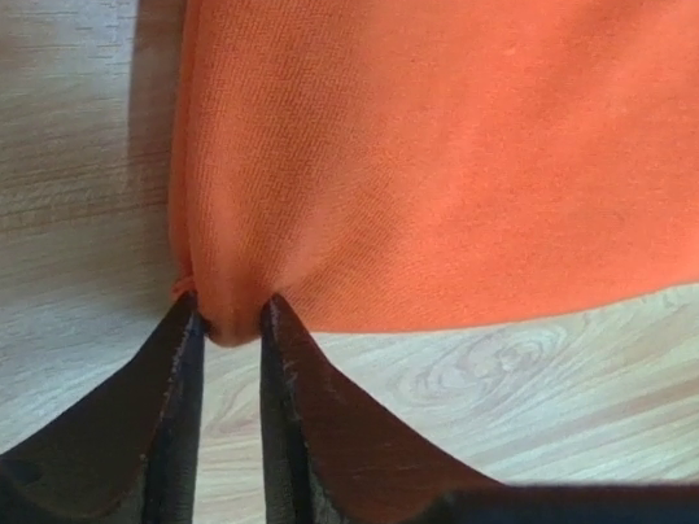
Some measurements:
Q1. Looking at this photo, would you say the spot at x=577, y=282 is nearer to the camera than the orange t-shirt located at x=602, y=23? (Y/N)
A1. N

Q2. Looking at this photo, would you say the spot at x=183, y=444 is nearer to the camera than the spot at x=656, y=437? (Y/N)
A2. Y

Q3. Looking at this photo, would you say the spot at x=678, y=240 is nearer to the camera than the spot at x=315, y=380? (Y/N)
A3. N

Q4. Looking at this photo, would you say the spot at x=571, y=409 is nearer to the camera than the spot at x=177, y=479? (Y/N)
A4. N

